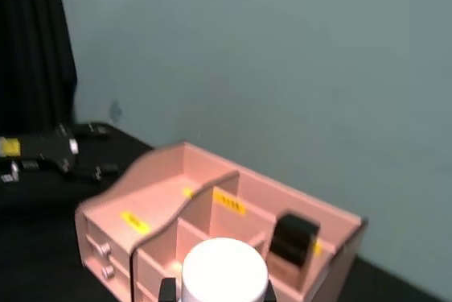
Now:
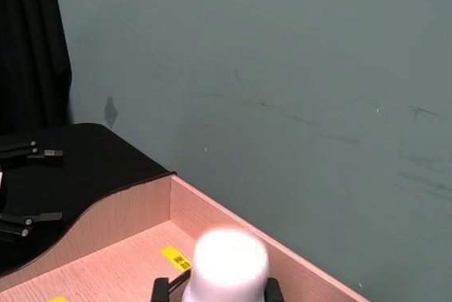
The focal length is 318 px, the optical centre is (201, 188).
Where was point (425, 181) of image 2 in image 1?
[342, 140]
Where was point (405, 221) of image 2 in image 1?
[334, 168]
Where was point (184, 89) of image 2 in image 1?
[181, 90]
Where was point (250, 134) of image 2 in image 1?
[232, 120]
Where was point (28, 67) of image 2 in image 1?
[41, 75]
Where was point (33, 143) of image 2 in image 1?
[90, 126]
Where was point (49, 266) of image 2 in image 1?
[115, 197]
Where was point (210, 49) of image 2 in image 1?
[201, 60]
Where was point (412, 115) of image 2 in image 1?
[331, 99]
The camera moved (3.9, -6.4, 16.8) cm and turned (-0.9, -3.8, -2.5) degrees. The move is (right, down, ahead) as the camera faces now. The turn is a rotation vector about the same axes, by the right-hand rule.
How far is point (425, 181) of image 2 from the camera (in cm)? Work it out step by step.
In image 1: (342, 140)
Lens distortion: small
Without the rotation = (342, 140) rotated by (0.9, 3.8, 2.5) degrees = (371, 140)
Parallax in x = 371 − 425 = -54 px
Pixels from centre = 371 − 201 = 170 px
Depth = (focal length × move right − pixels from centre × move ahead) / parallax = (318 × 3.9 − 170 × 16.8) / (-54) = (1240.2 − 2856) / (-54) = -1615.8 / (-54) = 29.9 cm
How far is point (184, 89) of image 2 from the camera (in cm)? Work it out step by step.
In image 1: (181, 90)
Lens distortion: small
Without the rotation = (181, 90) rotated by (0.9, 3.8, 2.5) degrees = (206, 84)
Parallax in x = 206 − 184 = 22 px
Pixels from centre = 206 − 201 = 5 px
Depth = (focal length × move right − pixels from centre × move ahead) / parallax = (318 × 3.9 − 5 × 16.8) / 22 = (1240.2 − 84) / 22 = 1156.2 / 22 = 52.6 cm
